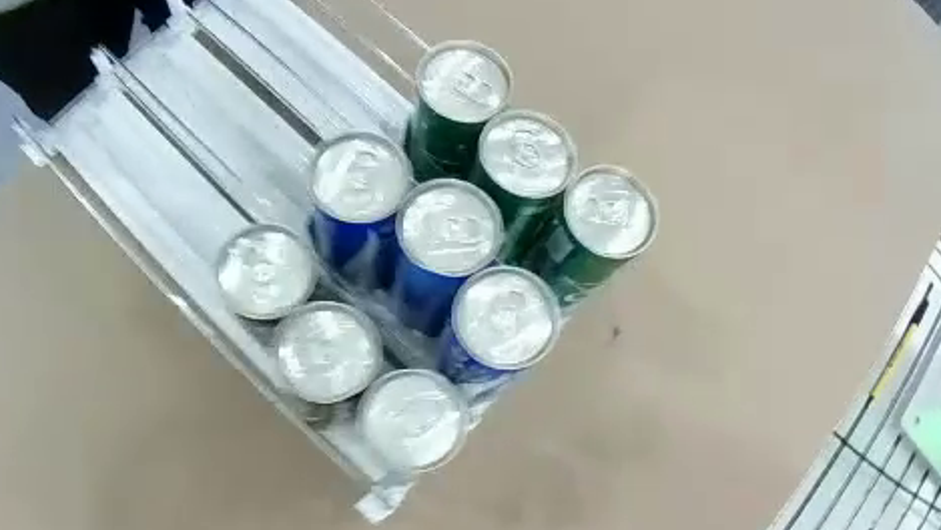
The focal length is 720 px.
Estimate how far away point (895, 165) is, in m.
0.55
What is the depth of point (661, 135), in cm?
53.2
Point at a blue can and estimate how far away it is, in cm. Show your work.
Pixel: (360, 175)
Endpoints: (314, 200), (395, 217)
Size in the image = √((395 - 314)² + (217 - 200)²) = 83 px
Physical size ≈ 4.1 cm
Distance from the camera = focal length · physical size / size in the image = 720 · 4.1 / 83 = 35.6 cm
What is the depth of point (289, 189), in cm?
49.5
